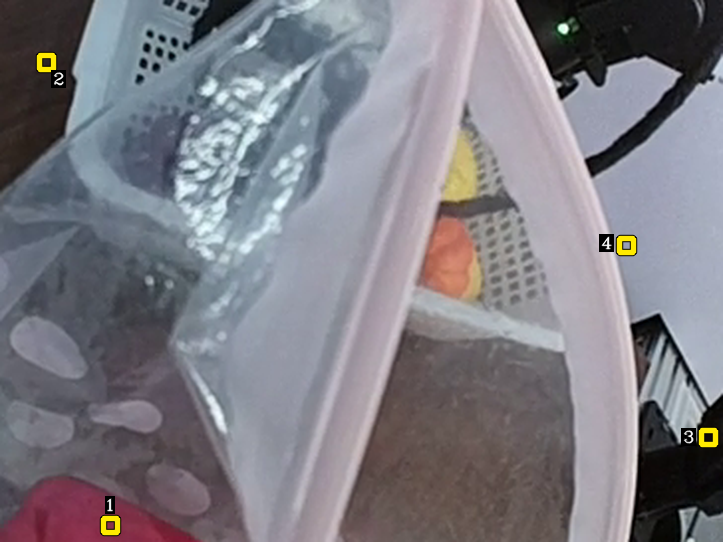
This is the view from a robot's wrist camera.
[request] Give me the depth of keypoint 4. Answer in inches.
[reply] Around 28.3 inches.
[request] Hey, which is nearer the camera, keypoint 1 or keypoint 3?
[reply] Keypoint 1, it seems.
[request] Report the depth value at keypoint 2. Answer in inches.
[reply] Keypoint 2 sits about 15.0 inches away.
